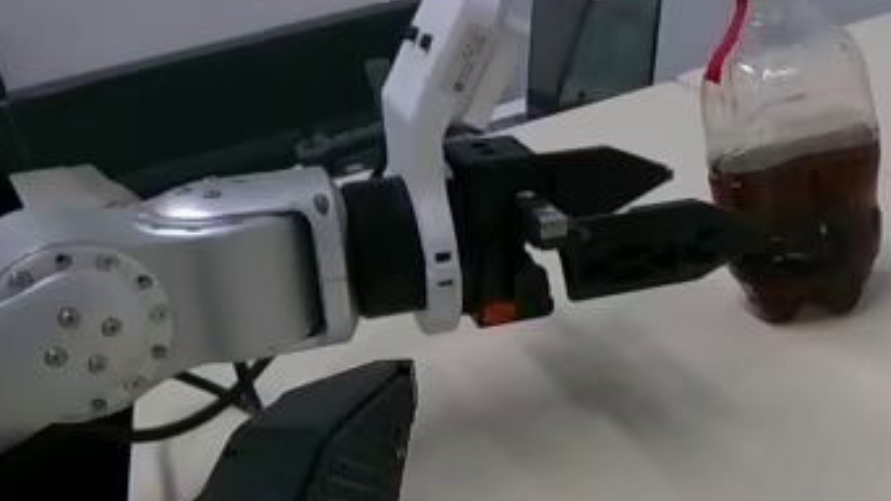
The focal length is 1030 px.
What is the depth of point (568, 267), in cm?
33.9
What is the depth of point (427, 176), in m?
0.33
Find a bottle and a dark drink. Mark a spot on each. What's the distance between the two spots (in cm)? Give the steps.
Bottle: pixel (787, 87), depth ≈ 38.0 cm
Dark drink: pixel (803, 191), depth ≈ 39.0 cm
Offset across the image ≈ 3.8 cm
Depth offset = 39.0 − 38.0 = 1.0 cm
Straight-line distance = √(offset across the image² + depth offset²) = √(3.8² + 1.0²) = 3.9 cm
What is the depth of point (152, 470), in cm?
39.7
